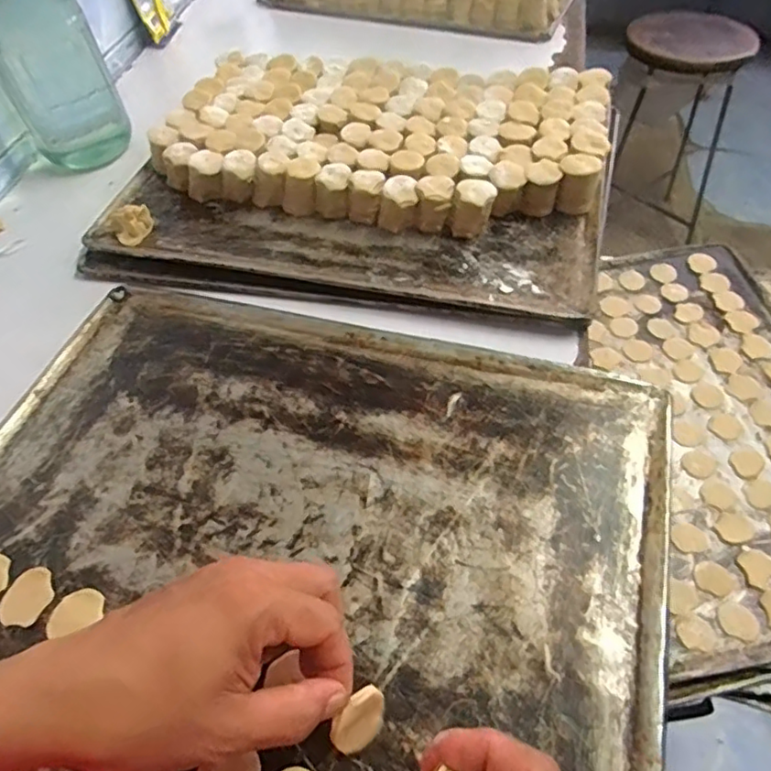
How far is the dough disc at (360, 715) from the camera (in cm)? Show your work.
Opposite edges: (382, 692), (337, 750)
Physical span ≈ 3.7 cm
Span in pixels = sqrt((382 - 337)^2 + (750 - 692)^2) = 73 px
Focal length ≈ 580 px
Depth = focal length * physical span / span in pixels = 580 * 3.7 / 73 = 29.4 cm
